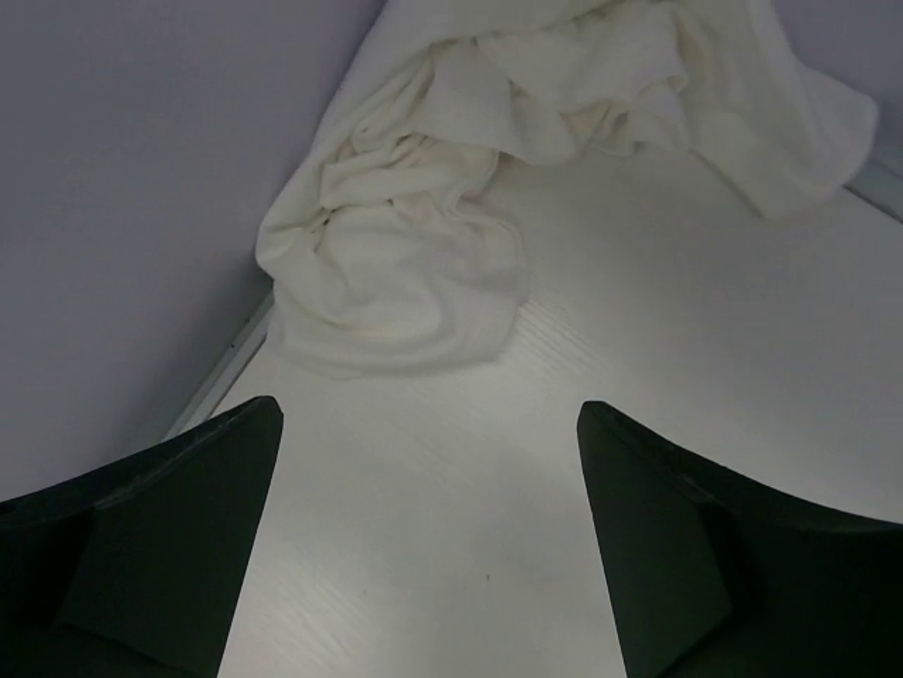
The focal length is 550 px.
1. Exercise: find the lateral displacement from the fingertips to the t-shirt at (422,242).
Left: 0.010 m
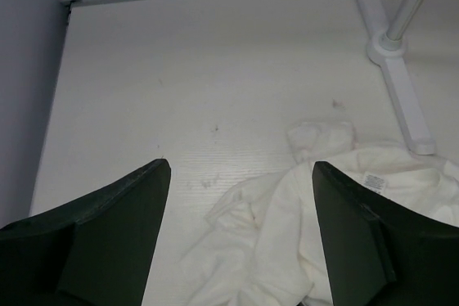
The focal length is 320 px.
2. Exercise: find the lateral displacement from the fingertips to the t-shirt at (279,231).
Right: 0.039 m
